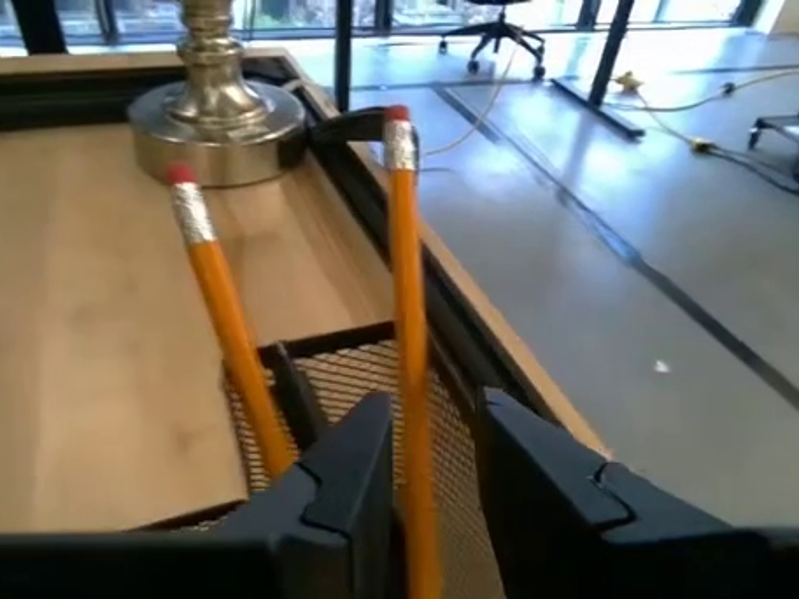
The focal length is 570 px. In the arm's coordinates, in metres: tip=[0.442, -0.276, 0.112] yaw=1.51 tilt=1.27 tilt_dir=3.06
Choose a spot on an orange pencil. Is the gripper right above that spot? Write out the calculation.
Orange pencil: pixel (410, 352)
Spot straight below the gripper: below the image
Gap right in the image ≈ -0.006 m
Gap up in the image ≈ 0.015 m
Image right, in the arm's axes = (cos(yaw), sin(yaw)) = (cos(1.51), sin(1.51)) = (0.061, 0.998)
Image up, in the arm's axes = (-sin(yaw), cos(yaw)) = (-0.998, 0.061)
Move = gap right × image right + gap up × image up = -0.006 × (0.061, 0.998) + 0.015 × (-0.998, 0.061) = (-0.015, -0.005) m
New position = tip + move = (0.442, -0.276) + (-0.015, -0.005) = (0.427, -0.281) m
Distance to move = √((-0.015)² + (-0.005)²) = 0.016 m
Lined up (within 0.02 m)? 0.016 < 0.02, so yes
